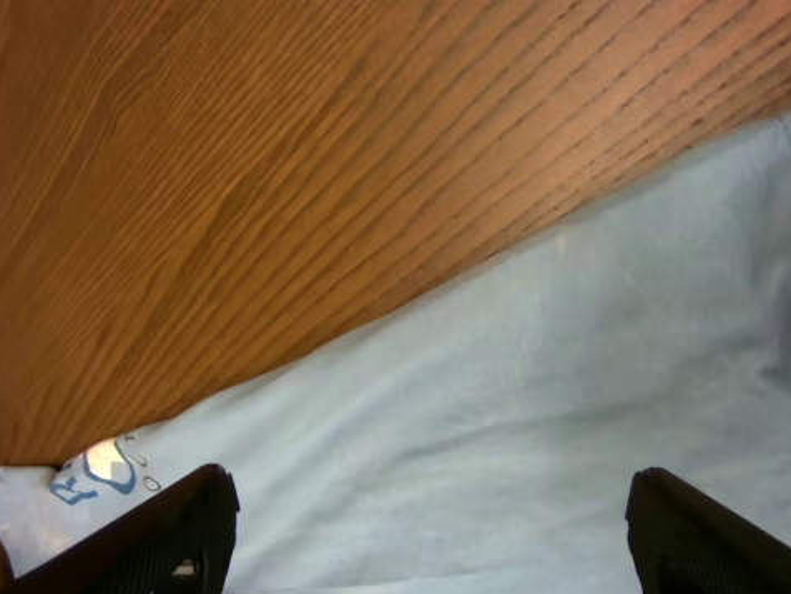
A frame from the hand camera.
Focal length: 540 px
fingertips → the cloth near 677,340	15 cm
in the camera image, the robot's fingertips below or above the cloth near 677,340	below
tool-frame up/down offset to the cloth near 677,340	down: 3 cm
